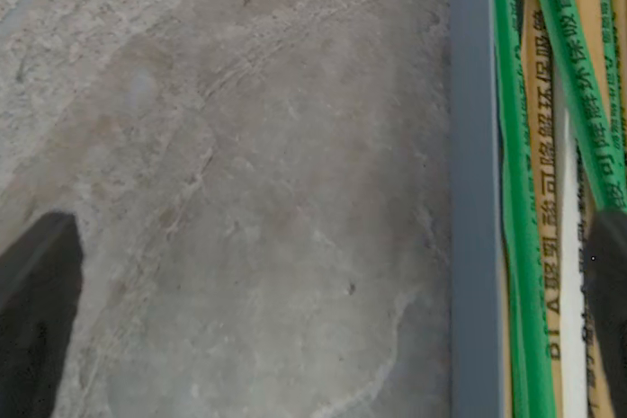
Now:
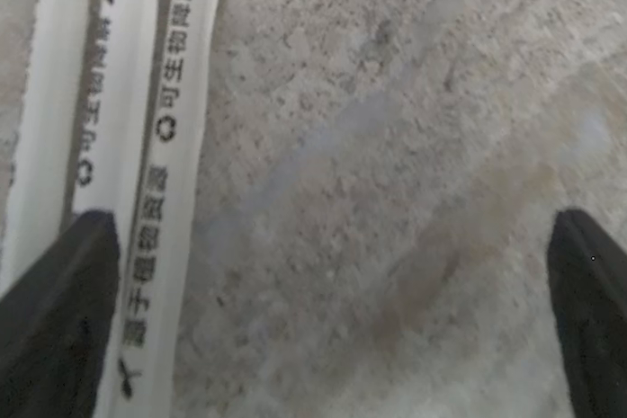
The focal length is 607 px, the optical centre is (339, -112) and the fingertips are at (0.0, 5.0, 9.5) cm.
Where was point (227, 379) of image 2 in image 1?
out of view
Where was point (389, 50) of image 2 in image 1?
out of view
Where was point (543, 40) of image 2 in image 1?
[97, 27]
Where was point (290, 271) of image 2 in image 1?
out of view
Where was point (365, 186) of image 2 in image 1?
out of view
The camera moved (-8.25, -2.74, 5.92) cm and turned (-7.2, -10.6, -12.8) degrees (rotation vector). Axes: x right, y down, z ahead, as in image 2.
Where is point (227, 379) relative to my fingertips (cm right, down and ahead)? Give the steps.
In image 1: out of view, so can't triangulate
Depth by eye ≈ 10.6 cm
Right of the camera ≈ -2.0 cm
Down from the camera ≈ 8.1 cm
Offset = (right, down, depth) - fingertips = (-2.0, 8.1, 10.6) - (0.0, 5.0, 9.5) = (-2.0, 3.1, 1.1) cm
Between the fingers? no
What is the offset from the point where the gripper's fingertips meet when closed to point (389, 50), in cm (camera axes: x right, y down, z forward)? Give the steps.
In image 1: out of view, so can't triangulate
Depth by eye ≈ 12.1 cm
Right of the camera ≈ 1.0 cm
Down from the camera ≈ 3.0 cm
Offset = (right, down, depth) - fingertips = (1.0, 3.0, 12.1) - (0.0, 5.0, 9.5) = (1.0, -2.0, 2.6) cm
Between the fingers? no
